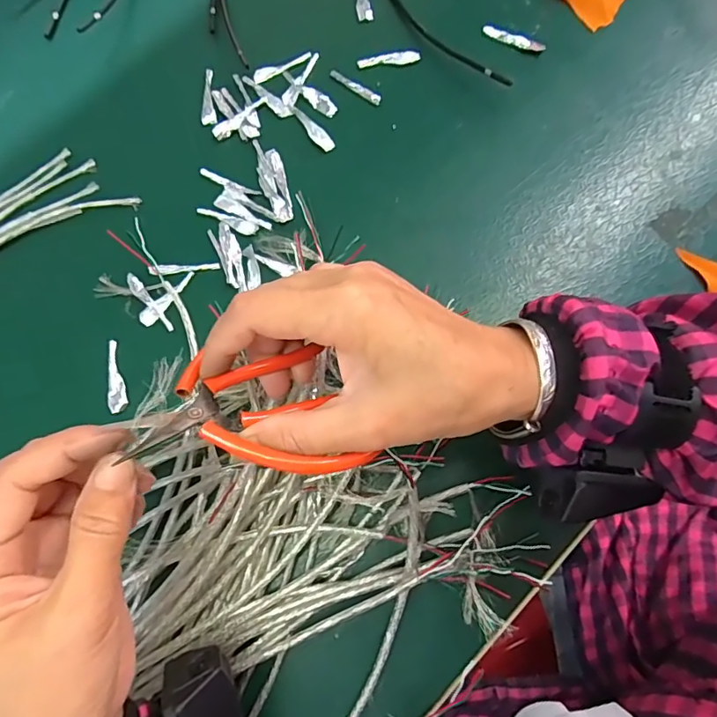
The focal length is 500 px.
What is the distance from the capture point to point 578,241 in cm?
33.2

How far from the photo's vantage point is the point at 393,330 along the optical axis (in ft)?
0.631

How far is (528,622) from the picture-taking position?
0.609 meters

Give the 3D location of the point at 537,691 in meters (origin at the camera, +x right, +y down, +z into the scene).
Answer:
(0.144, 0.267, 0.403)

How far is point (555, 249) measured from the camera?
1.086ft

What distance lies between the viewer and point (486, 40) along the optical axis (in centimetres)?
37.5

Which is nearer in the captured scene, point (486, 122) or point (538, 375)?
point (538, 375)

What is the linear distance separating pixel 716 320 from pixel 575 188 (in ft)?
0.436

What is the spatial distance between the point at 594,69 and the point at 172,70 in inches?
12.36

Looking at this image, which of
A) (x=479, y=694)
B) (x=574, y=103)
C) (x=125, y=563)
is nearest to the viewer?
(x=125, y=563)

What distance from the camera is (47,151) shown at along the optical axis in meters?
0.357

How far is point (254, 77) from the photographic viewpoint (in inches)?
14.46

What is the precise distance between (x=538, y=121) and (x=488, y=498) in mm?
266

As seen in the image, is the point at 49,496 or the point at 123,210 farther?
the point at 123,210

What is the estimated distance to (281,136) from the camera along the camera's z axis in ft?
1.171

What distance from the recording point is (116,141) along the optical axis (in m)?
0.359

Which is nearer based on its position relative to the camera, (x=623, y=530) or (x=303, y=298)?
(x=303, y=298)

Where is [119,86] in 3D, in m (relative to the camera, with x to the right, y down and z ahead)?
(-0.177, -0.201, 0.371)

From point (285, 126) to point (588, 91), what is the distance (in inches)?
8.85

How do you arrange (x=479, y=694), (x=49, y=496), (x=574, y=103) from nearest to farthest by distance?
1. (x=49, y=496)
2. (x=574, y=103)
3. (x=479, y=694)

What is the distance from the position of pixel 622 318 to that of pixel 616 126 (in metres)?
0.212

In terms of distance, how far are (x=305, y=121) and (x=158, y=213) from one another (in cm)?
12.2

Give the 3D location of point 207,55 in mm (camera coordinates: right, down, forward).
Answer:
(-112, -225, 373)
